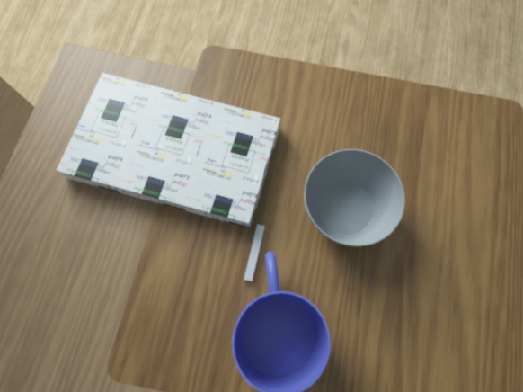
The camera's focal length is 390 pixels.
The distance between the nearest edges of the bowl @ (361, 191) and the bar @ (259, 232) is 0.053 meters.
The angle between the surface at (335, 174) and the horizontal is 58°.
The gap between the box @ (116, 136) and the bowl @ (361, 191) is 0.050 meters.
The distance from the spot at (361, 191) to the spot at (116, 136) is 0.283 meters.
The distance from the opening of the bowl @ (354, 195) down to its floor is 0.047 meters.
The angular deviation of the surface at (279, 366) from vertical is 90°.
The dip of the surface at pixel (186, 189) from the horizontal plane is 0°.
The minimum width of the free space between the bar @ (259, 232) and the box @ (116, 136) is 0.007 meters.
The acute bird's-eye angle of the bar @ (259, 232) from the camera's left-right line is 77°.
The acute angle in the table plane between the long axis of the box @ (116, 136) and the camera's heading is 72°.
